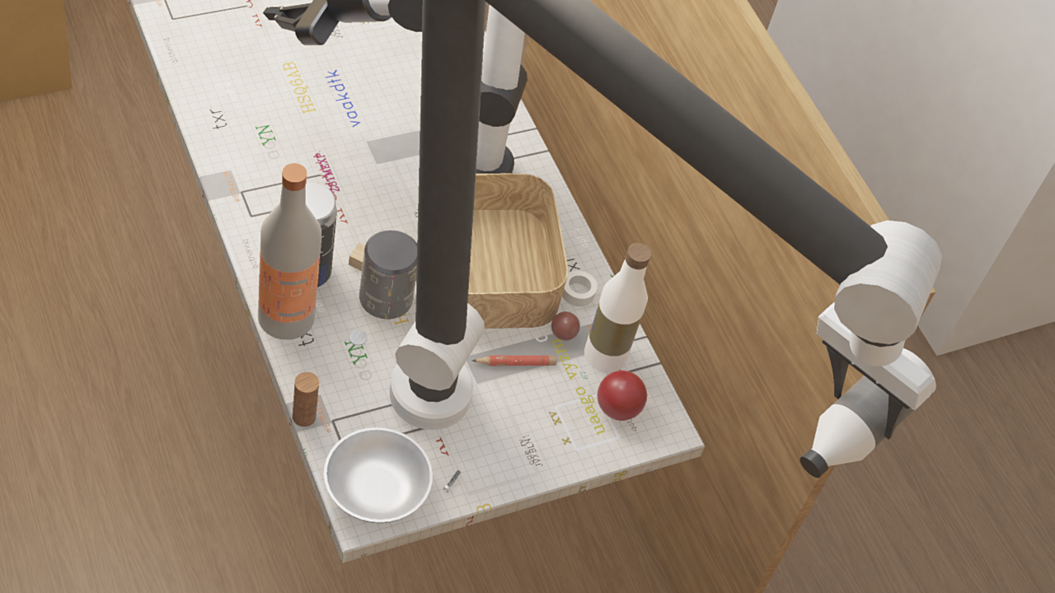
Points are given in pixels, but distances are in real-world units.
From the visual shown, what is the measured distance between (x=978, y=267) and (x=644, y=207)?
83.9 centimetres

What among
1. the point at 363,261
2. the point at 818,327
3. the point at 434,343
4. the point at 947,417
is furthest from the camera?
the point at 947,417

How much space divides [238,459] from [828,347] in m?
1.590

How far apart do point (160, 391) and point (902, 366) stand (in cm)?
180.9

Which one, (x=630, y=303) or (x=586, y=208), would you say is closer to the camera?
(x=630, y=303)

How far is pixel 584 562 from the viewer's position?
311.6 cm

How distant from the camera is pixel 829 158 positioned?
225.4 centimetres

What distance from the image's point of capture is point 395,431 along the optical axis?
215.7cm

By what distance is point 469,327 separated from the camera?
212.2cm

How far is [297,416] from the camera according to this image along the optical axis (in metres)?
2.169

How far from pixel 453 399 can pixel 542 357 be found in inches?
6.04

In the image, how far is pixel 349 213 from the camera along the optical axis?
7.876ft

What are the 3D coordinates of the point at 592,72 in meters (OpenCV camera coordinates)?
(0.062, -0.214, 1.622)

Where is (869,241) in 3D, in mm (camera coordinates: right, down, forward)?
(330, -53, 1635)

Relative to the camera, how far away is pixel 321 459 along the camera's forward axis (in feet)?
7.083

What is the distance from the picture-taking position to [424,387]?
2171 mm

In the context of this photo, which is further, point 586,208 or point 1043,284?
point 1043,284
